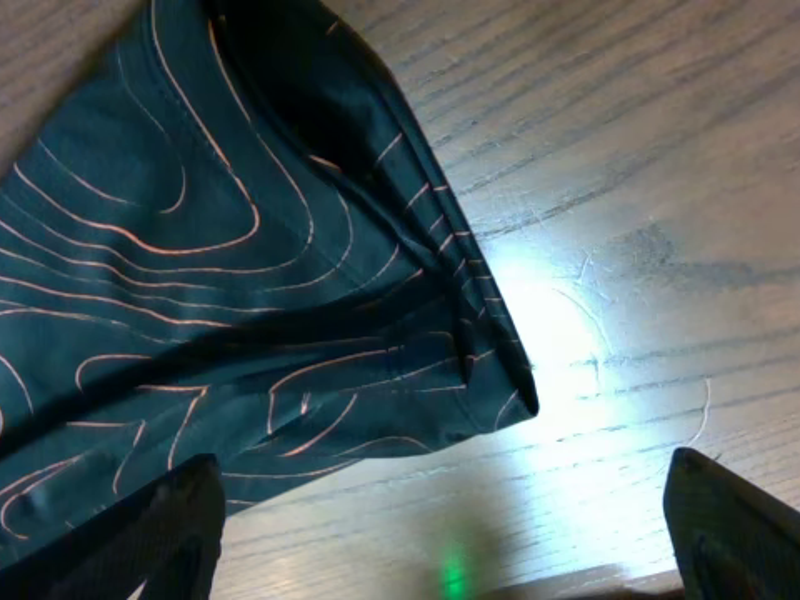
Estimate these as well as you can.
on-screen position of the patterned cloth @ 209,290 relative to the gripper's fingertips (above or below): Above.
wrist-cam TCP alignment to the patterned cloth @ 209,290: 0.071 m to the left; 0.005 m up.
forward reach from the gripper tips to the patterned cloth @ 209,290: 0.078 m.
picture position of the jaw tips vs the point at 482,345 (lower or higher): Lower.
